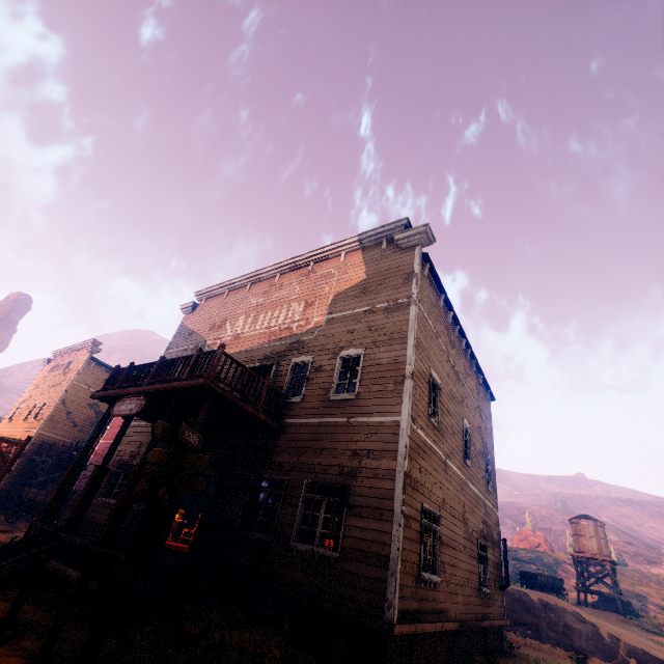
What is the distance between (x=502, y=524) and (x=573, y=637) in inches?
2565

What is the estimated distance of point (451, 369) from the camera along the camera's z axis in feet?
42.5

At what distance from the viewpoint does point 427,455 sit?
9250mm

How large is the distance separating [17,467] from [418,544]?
28255 mm

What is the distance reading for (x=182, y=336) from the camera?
17938 mm

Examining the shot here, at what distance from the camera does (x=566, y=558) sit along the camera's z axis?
133ft

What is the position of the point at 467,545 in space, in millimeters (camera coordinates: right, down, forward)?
(4502, 7089, 11039)

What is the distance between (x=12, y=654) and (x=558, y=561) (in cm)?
5270

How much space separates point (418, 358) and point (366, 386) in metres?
1.78

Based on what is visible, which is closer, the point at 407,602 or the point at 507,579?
the point at 407,602

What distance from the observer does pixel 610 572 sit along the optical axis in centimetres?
2608

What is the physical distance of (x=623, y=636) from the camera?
54.3ft

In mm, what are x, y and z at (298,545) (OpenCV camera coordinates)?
(-802, 5072, 7898)

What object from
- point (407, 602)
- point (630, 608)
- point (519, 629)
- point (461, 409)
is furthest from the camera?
point (630, 608)

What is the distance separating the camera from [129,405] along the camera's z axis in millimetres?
9547

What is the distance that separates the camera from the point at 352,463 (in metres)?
8.46

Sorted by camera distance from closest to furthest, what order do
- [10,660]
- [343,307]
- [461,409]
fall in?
[10,660]
[343,307]
[461,409]

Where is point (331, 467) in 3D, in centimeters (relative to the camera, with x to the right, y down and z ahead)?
(-1, 356, 873)

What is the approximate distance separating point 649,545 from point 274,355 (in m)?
89.8

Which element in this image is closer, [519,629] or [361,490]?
[361,490]

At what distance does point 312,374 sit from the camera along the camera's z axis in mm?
11055

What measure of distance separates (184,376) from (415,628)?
784 cm

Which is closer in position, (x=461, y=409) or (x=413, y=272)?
(x=413, y=272)
